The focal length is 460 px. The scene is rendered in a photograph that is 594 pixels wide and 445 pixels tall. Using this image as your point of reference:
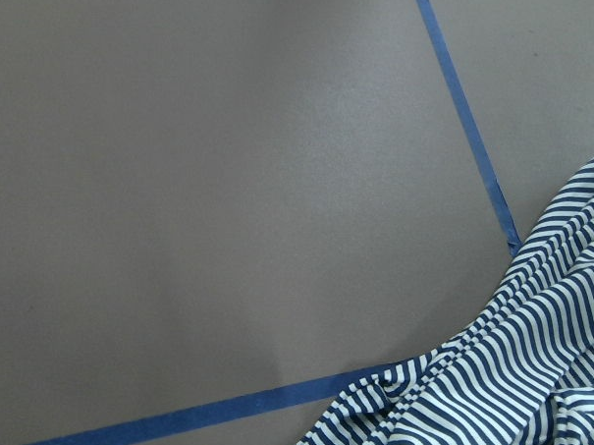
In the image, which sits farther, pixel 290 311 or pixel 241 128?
pixel 241 128

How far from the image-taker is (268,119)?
27.6 cm

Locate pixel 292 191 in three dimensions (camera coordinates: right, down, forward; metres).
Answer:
(-0.003, -0.018, 0.263)

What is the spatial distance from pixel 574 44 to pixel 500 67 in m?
0.073

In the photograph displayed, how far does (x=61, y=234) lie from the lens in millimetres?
233

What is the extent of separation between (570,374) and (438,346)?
7.4cm

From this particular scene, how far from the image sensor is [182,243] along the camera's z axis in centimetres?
24.2

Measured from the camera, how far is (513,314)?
0.765 feet

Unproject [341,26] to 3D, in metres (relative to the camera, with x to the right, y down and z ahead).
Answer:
(0.030, -0.133, 0.310)

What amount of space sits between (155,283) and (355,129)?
15.0 centimetres

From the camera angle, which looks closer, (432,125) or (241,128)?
(241,128)

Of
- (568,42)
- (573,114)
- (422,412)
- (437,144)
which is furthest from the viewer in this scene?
(568,42)

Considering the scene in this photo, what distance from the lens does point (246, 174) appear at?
0.261 meters

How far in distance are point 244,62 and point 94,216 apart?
13.1 centimetres

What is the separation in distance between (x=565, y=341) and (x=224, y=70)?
0.248 metres

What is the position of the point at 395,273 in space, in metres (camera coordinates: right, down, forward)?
(0.055, 0.029, 0.256)

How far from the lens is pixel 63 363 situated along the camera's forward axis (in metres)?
0.213

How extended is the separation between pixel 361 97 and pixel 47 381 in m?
0.234

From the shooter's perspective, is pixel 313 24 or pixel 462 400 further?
pixel 313 24

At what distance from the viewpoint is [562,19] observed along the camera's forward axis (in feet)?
1.145

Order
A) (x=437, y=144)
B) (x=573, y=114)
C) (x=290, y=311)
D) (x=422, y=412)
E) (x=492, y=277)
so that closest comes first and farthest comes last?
(x=422, y=412) → (x=290, y=311) → (x=492, y=277) → (x=437, y=144) → (x=573, y=114)

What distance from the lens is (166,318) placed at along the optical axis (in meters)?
0.228

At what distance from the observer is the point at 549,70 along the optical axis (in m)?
0.329
